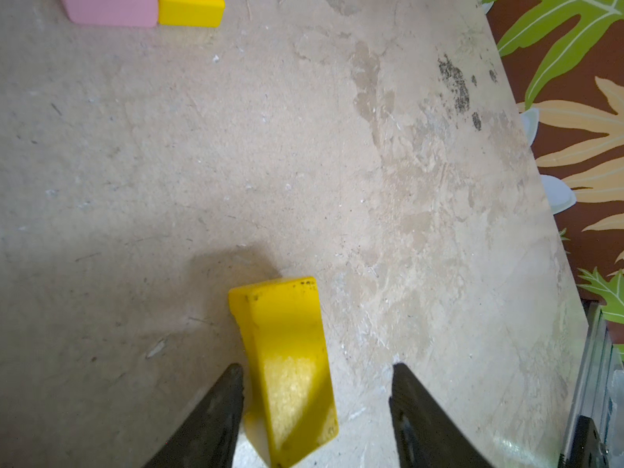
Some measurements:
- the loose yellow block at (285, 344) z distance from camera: 9.5cm
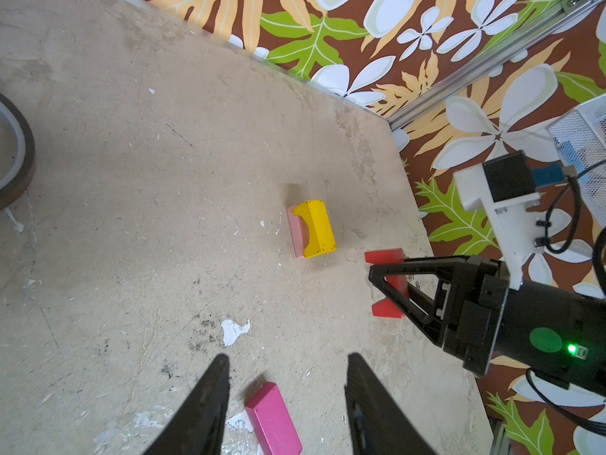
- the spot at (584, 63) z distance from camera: 50.4cm
